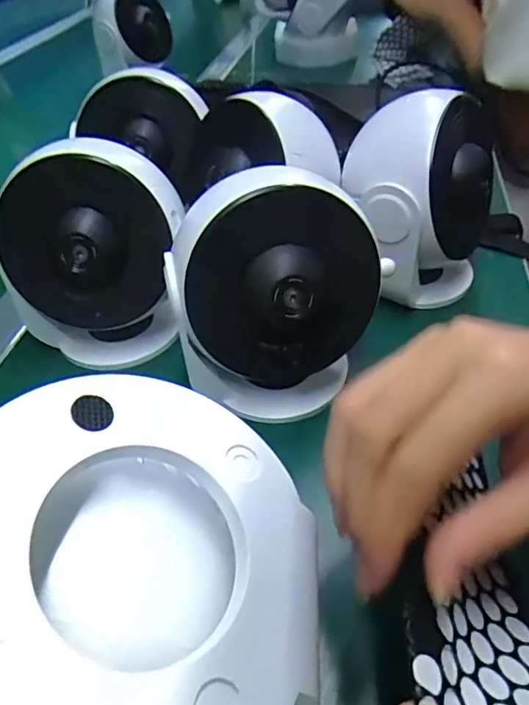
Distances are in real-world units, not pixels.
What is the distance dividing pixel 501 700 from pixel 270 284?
173mm

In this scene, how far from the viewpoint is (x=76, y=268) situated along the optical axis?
27.8 cm

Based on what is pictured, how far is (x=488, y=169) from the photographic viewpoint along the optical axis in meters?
0.311

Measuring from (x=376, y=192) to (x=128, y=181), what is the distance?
0.139m

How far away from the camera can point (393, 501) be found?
0.475 ft

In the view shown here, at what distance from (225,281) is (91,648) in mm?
163

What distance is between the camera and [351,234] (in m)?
0.245

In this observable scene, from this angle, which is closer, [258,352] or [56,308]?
[258,352]

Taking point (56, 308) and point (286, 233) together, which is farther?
point (56, 308)

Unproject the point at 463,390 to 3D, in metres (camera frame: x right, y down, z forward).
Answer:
(0.057, 0.011, 0.146)

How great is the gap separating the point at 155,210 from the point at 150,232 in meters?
0.012

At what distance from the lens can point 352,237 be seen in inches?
9.67

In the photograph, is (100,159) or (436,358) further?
(100,159)

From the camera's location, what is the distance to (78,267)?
27.9cm

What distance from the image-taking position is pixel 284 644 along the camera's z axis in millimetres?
111

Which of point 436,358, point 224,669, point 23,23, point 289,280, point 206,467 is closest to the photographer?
point 224,669

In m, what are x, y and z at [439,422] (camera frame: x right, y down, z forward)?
(0.050, 0.020, 0.145)

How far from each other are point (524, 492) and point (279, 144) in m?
0.229

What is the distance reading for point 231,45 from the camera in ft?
4.467

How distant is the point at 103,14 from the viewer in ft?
2.166

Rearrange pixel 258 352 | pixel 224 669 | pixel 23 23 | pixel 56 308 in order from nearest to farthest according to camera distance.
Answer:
1. pixel 224 669
2. pixel 258 352
3. pixel 56 308
4. pixel 23 23

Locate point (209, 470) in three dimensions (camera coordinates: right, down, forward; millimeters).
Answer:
(-14, 29, 128)

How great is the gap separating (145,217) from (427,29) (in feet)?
1.925
